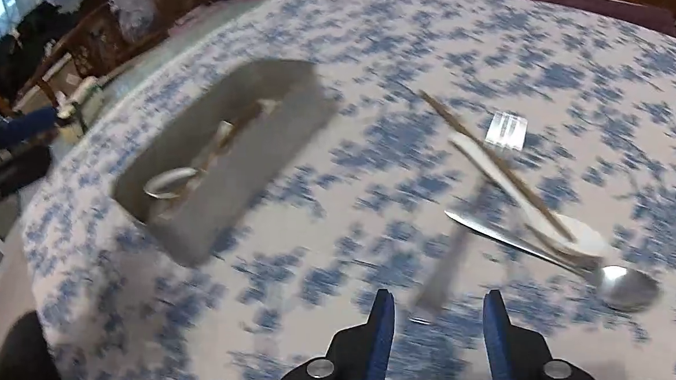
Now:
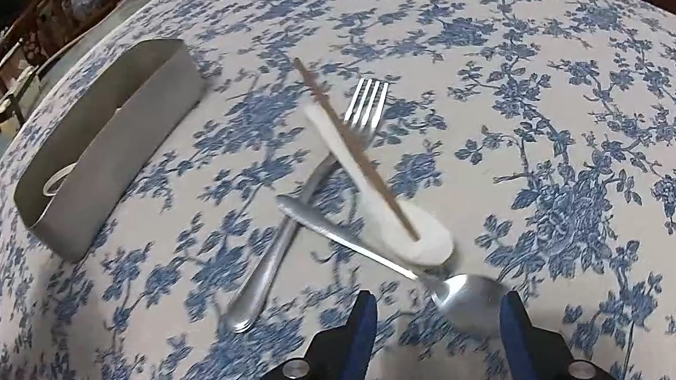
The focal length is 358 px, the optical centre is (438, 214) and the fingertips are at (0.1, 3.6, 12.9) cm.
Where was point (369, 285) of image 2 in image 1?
[540, 278]
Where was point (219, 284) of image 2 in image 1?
[393, 282]
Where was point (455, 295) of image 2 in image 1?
[615, 283]
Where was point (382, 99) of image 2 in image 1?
[520, 132]
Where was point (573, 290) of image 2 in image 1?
out of view
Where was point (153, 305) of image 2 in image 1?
[313, 305]
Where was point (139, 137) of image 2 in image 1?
[268, 151]
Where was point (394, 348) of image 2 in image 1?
[566, 325]
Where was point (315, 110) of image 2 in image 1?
[461, 137]
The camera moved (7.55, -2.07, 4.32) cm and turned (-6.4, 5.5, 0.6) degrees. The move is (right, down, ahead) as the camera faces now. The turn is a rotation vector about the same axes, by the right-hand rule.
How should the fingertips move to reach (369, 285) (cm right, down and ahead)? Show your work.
Match in image 1: (540, 278)
Lens distortion: small
Without the rotation = (540, 278) rotated by (6.4, -5.5, -0.6) degrees = (503, 236)
Parallax in x = 503 - 369 = 134 px
Pixels from centre = 503 - 438 = 65 px
Depth = (focal length * move right - pixels from centre * move ahead) / parallax = (358 * 7.55 - 65 * 4.32) / 134 = (2702.9 - 280.8) / 134 = 2422.1 / 134 = 18.1 cm
Right of the camera: about -3.6 cm
Down from the camera: about 3.7 cm
From the fingertips = (right, down, depth) - fingertips = (-3.6, 3.7, 18.1) - (0.1, 3.6, 12.9) = (-3.7, 0.1, 5.2) cm
Between the fingers? no
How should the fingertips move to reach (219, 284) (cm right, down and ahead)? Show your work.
Match in image 1: (393, 282)
Lens distortion: too large to triangulate
Depth: about 16.9 cm
Right of the camera: about -12.2 cm
Down from the camera: about 3.9 cm
From the fingertips = (right, down, depth) - fingertips = (-12.2, 3.9, 16.9) - (0.1, 3.6, 12.9) = (-12.3, 0.3, 4.0) cm
Between the fingers? no
